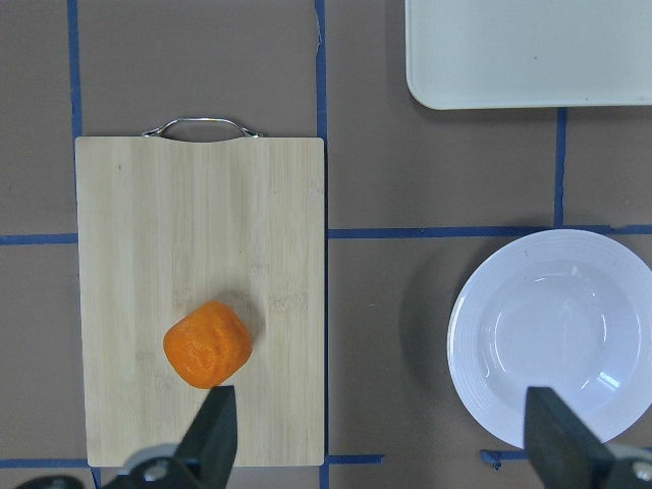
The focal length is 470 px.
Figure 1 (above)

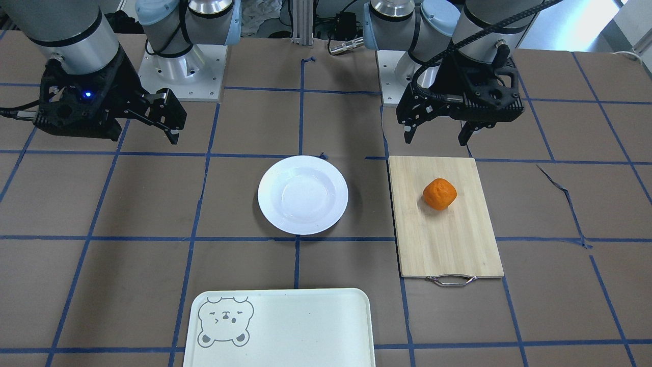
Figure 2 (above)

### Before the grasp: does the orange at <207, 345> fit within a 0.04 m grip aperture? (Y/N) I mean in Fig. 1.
N

